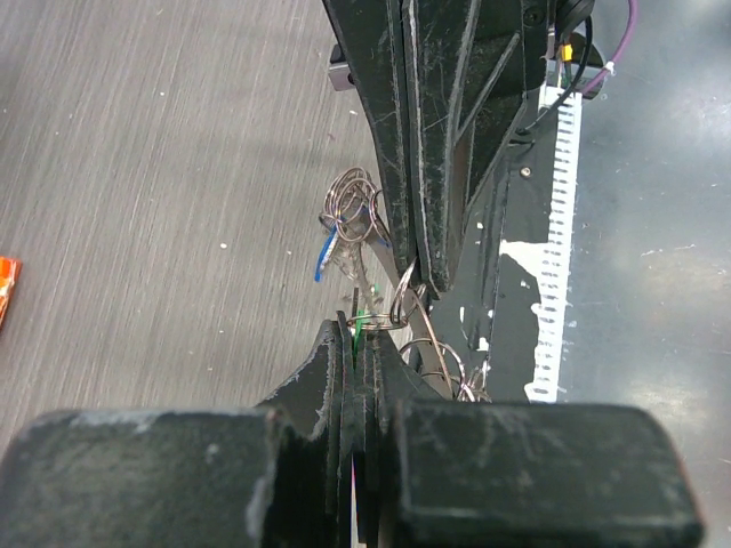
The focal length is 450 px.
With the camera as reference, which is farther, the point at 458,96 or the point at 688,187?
the point at 688,187

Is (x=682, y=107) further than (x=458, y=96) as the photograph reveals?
Yes

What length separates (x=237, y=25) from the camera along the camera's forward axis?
1.533 ft

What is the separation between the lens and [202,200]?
0.43 meters

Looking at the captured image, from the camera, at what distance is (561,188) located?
17.57 inches

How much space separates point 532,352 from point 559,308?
0.162 feet

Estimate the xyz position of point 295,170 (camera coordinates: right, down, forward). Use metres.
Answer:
(-0.070, -0.104, 0.440)

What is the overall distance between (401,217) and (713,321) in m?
0.45

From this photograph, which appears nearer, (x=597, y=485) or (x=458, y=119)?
(x=597, y=485)

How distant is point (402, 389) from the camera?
8.7cm

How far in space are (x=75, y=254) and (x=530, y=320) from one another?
1.409 ft

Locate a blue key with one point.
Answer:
(326,255)

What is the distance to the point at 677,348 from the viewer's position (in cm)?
42.0

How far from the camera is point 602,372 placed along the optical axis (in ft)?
1.36

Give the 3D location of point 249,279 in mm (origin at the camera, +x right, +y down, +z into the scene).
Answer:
(-109, 3, 417)

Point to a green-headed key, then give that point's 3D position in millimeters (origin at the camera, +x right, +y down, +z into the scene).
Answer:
[362, 323], at (-1, 14, 136)

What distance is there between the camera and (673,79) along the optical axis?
18.68 inches

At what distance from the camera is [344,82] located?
17.1 centimetres

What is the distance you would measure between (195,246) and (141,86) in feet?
0.59
